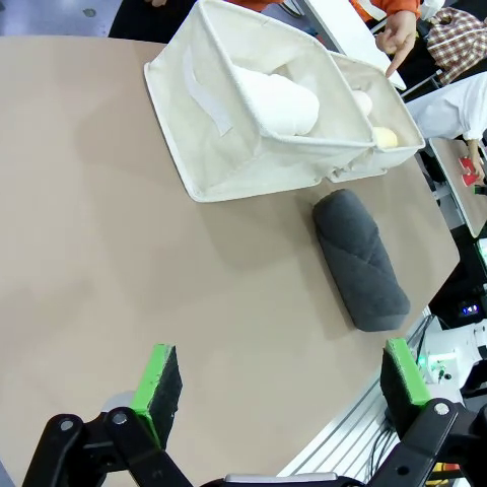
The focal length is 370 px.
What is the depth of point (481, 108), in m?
1.733
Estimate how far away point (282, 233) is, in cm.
51.6
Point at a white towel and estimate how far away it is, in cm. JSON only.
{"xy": [281, 99], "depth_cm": 49.8}
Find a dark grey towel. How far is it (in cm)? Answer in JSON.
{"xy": [359, 259], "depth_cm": 51.3}
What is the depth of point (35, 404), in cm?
23.4
